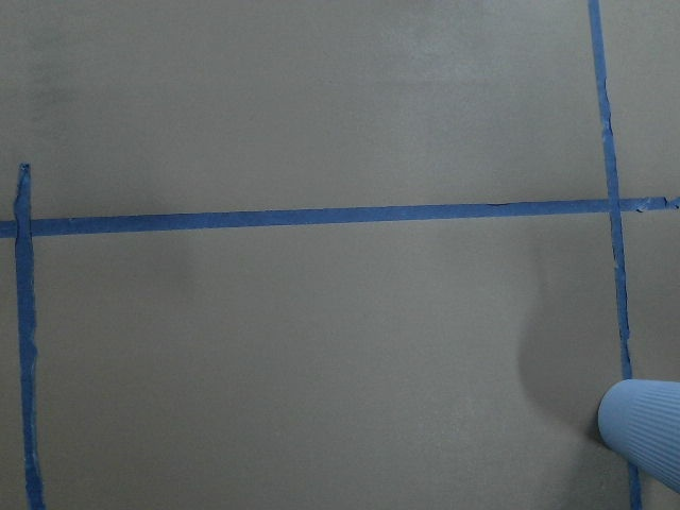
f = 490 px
Q: Checking: how far is pixel (611, 323) from my camera right now, in millimeters? A rough figure will do. Spell it out.
A: three hundred sixty-five millimetres
Q: What's the distance to pixel (214, 272) from the camera position, in millimeters? A rough figure will do. Spell it out.
A: three hundred eight millimetres
Q: Find the depth of pixel (220, 210). [millimeters] A rough figure will do. Spell it out.
A: three hundred eleven millimetres
Q: Pixel (296, 133) is how far from pixel (425, 326), in millimeters? A rough figure will do. Spell it out.
A: one hundred fifty-five millimetres
Q: Please estimate how far pixel (220, 210) lies from pixel (572, 265). [millimeters] A rough figure will do. Spell it out.
A: two hundred fifty-two millimetres
Q: is pixel (572, 265) nearer to camera compared to pixel (185, 457)
True or false?
A: false
Q: Pixel (296, 133) — depth, in millimeters? A rough figure will do. Spell it out.
A: three hundred twenty-three millimetres
Q: What depth would a depth sensor at the camera report for pixel (425, 326), in millimeters? A rough figure will do. Spell it out.
A: three hundred thirty-five millimetres
